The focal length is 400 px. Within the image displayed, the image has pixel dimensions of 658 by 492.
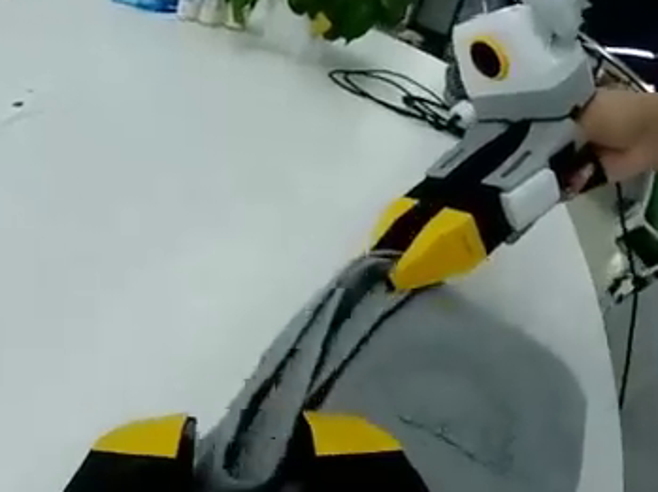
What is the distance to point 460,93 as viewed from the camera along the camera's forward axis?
0.774 metres

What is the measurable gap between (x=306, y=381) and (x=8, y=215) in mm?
192

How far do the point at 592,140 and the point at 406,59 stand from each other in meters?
1.088

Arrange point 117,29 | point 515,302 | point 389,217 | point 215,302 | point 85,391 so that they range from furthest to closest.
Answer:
point 117,29, point 515,302, point 389,217, point 215,302, point 85,391

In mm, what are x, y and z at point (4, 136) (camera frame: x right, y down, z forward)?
(-243, -84, 221)

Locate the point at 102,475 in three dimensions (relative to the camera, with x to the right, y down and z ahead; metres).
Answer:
(-0.045, 0.050, 0.064)

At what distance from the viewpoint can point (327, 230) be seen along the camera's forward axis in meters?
0.283

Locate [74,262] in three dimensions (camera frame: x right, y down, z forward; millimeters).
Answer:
(-130, 10, 176)

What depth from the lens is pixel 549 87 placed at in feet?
0.594

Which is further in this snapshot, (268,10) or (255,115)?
(268,10)

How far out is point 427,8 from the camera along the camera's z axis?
536.0cm

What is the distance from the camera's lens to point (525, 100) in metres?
0.203

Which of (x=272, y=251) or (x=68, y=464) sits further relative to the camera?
(x=272, y=251)

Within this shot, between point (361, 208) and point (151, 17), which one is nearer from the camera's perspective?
point (361, 208)

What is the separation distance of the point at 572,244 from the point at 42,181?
60.9 centimetres

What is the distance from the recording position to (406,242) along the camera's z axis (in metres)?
0.213

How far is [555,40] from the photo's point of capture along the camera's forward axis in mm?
176

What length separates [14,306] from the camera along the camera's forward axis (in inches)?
5.58

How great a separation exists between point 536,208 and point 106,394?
0.700ft

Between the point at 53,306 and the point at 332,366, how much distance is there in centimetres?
13.1

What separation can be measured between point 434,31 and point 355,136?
6.232 metres

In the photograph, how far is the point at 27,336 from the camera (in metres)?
0.135

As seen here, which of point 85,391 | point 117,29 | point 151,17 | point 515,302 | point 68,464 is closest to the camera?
point 68,464
